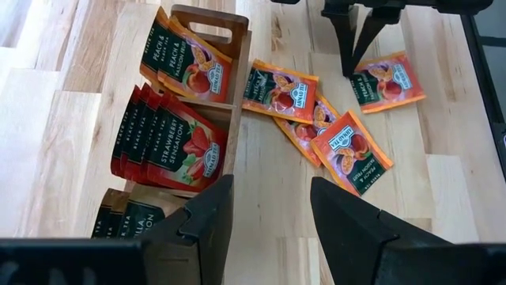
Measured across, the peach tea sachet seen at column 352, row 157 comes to 7.4 cm.
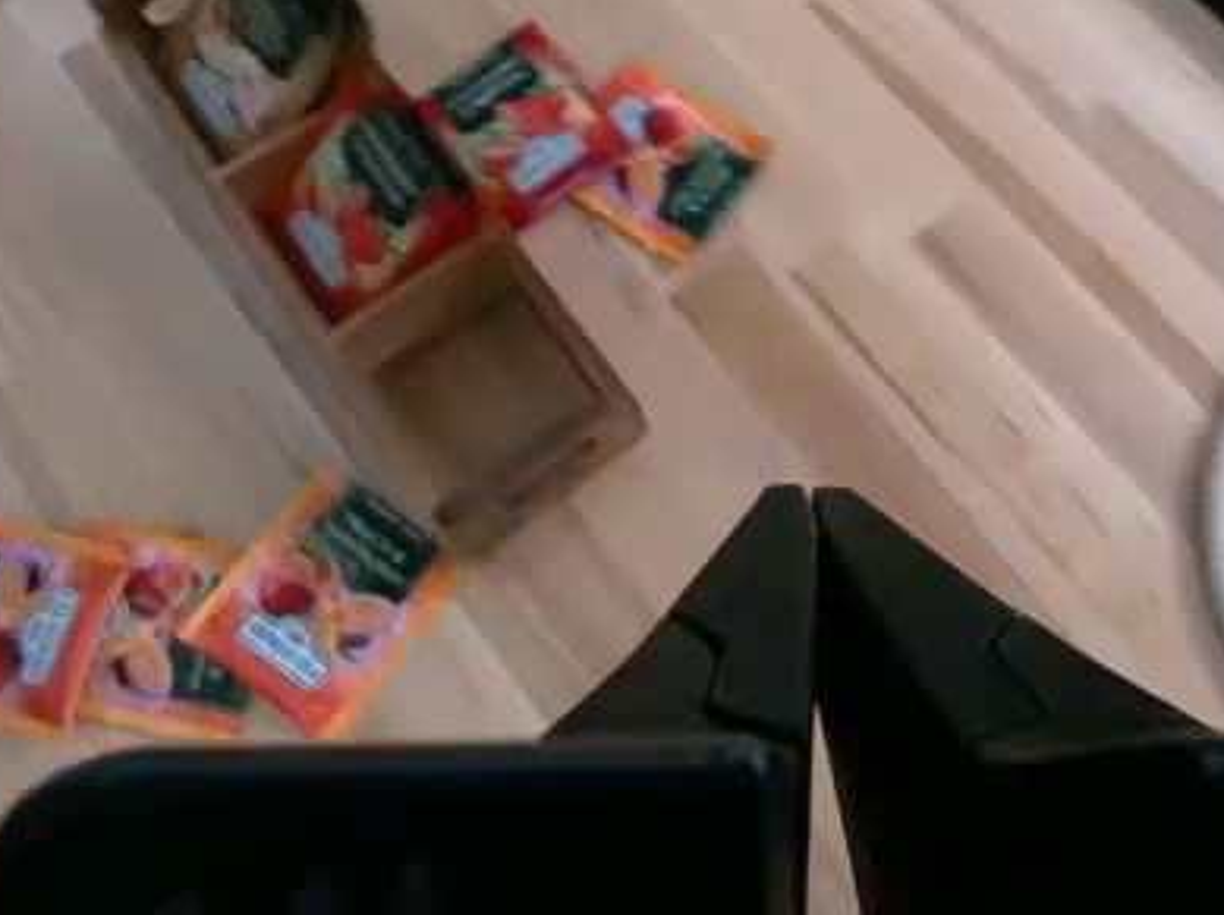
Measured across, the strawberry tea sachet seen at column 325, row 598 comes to 6.6 cm.
